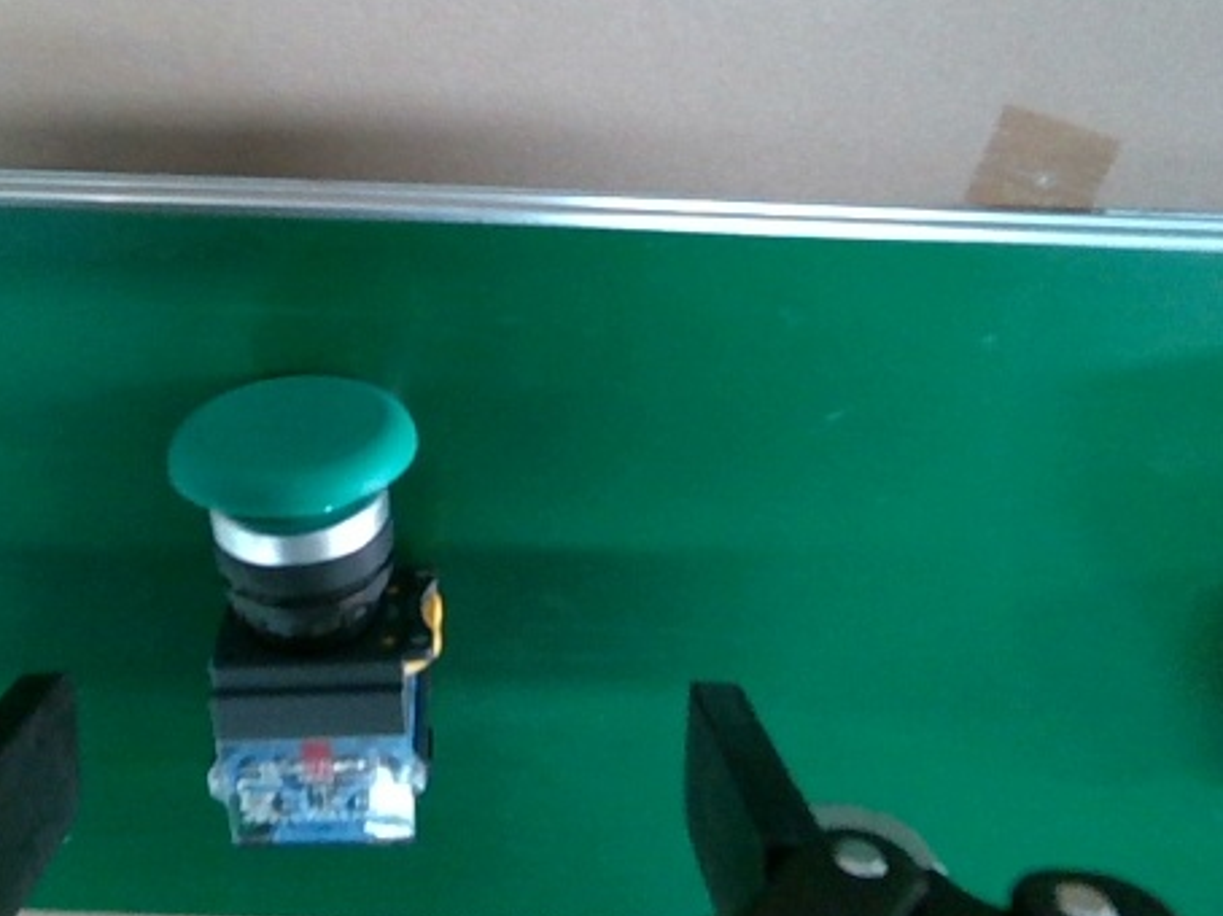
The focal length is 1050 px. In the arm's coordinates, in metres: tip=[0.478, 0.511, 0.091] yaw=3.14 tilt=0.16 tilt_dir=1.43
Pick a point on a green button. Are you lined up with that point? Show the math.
Green button: at (286, 453)
Where the gripper would land: (392, 694)
Gap right in the picture ≈ -0.016 m
Gap up in the picture ≈ 0.039 m
Picture right, in the arm's axes = (cos(yaw), sin(yaw)) = (cos(3.14), sin(3.14)) = (-1.000, 0.002)
Picture up, in the arm's axes = (-sin(yaw), cos(yaw)) = (-0.002, -1.000)
Move = gap right × picture right + gap up × picture up = -0.016 × (-1.000, 0.002) + 0.039 × (-0.002, -1.000) = (0.016, -0.039) m
New position = tip + move = (0.478, 0.511) + (0.016, -0.039) = (0.494, 0.472) m
Distance to move = √(0.016² + (-0.039)²) = 0.042 m
Lined up (within 0.02 m)? 0.042 ≥ 0.02, so no
